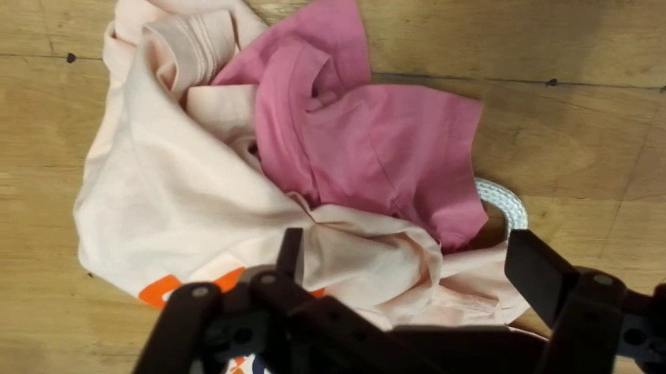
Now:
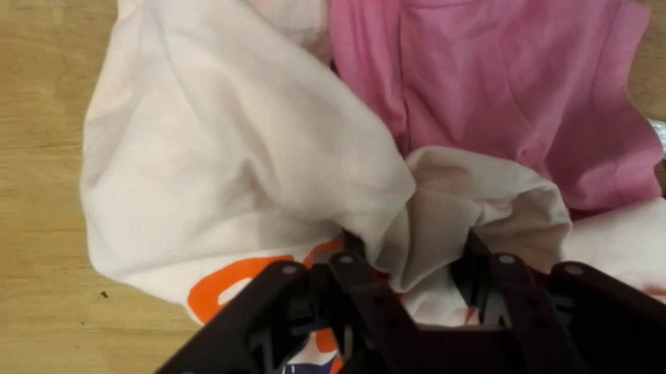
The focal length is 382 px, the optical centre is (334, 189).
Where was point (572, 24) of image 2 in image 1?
[425, 121]
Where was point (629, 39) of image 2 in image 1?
[465, 132]
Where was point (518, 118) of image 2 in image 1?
[386, 180]
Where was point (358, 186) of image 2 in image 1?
[267, 225]
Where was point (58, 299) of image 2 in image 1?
[53, 276]
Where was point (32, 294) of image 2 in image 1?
[33, 271]
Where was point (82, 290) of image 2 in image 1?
[73, 270]
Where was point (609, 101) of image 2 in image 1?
[451, 171]
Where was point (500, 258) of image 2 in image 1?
on the gripper
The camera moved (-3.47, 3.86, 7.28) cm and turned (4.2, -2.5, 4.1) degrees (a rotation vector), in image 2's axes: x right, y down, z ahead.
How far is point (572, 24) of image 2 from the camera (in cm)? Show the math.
Match in image 1: (425, 121)
Lens distortion: small
Corrected for the turn = (425, 121) rotated by (-4.2, 2.5, -4.1) degrees = (438, 142)
Parallax in x = 438 - 572 = -134 px
Pixels from centre = 438 - 334 = 104 px
Depth = (focal length × move right - pixels from centre × move ahead) / parallax = (382 × (-3.47) - 104 × 7.28) / (-134) = (-1325.54 - 757.12) / (-134) = -2082.66 / (-134) = 15.5 cm
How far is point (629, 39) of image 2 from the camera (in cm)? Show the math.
Match in image 1: (465, 132)
Lens distortion: small
Corrected for the turn = (465, 132) rotated by (-4.2, 2.5, -4.1) degrees = (479, 150)
Parallax in x = 479 - 629 = -150 px
Pixels from centre = 479 - 334 = 145 px
Depth = (focal length × move right - pixels from centre × move ahead) / parallax = (382 × (-3.47) - 145 × 7.28) / (-150) = (-1325.54 - 1055.6) / (-150) = -2381.14 / (-150) = 15.9 cm
